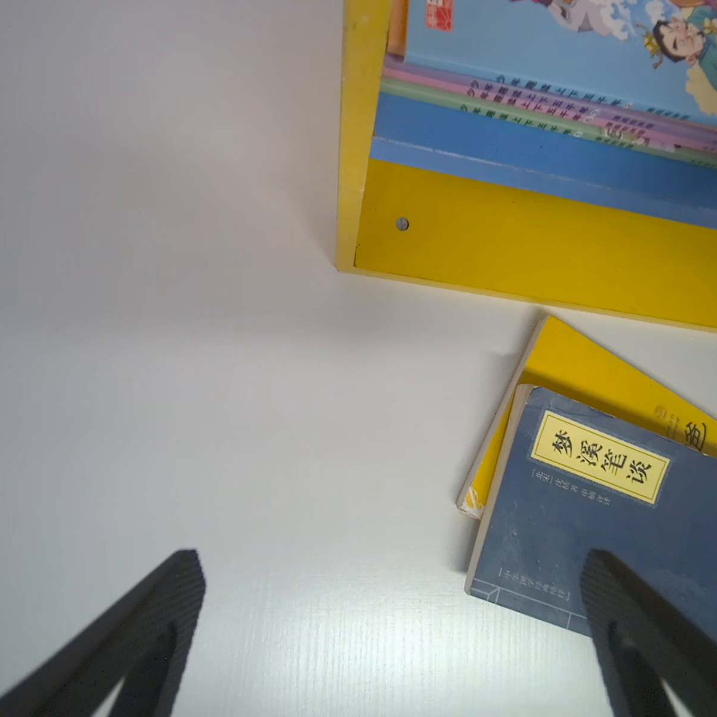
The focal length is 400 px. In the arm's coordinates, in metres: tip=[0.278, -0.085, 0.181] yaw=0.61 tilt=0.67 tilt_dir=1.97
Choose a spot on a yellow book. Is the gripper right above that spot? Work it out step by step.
Yellow book: at (567, 364)
Where the gripper would land: (346, 478)
Gap right in the picture ≈ 0.157 m
Gap up in the picture ≈ 0.072 m
Picture right, in the arm's axes = (cos(yaw), sin(yaw)) = (cos(0.61), sin(0.61)) = (0.820, 0.573)
Picture up, in the arm's axes = (-sin(yaw), cos(yaw)) = (-0.573, 0.820)
Move = gap right × picture right + gap up × picture up = 0.157 × (0.820, 0.573) + 0.072 × (-0.573, 0.820) = (0.087, 0.149) m
Goal = tip + move = (0.278, -0.085) + (0.087, 0.149) = (0.365, 0.064) m
Distance to move = √(0.087² + 0.149²) = 0.173 m
Lined up (within 0.02 m)? 0.173 ≥ 0.02, so no
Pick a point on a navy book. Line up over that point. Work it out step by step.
Navy book: at (595, 484)
Where the gripper would land: (346, 478)
Gap right in the picture ≈ 0.164 m
Gap up in the picture ≈ -0.005 m
Picture right, in the arm's axes = (cos(yaw), sin(yaw)) = (cos(0.61), sin(0.61)) = (0.820, 0.573)
Picture up, in the arm's axes = (-sin(yaw), cos(yaw)) = (-0.573, 0.820)
Move = gap right × picture right + gap up × picture up = 0.164 × (0.820, 0.573) + (-0.005) × (-0.573, 0.820) = (0.137, 0.090) m
Goal = tip + move = (0.278, -0.085) + (0.137, 0.090) = (0.415, 0.005) m
Distance to move = √(0.137² + 0.090²) = 0.164 m
Already lined up (within 0.02 m)? 0.164 ≥ 0.02, so no
